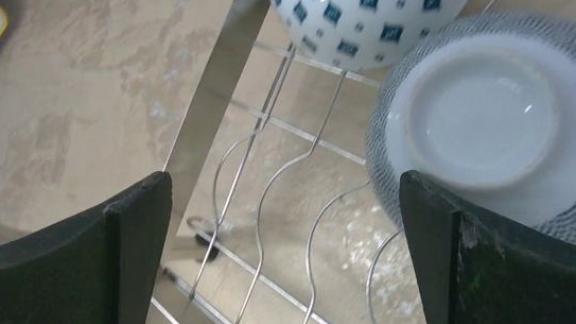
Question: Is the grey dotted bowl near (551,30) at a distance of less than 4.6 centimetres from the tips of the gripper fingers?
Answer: No

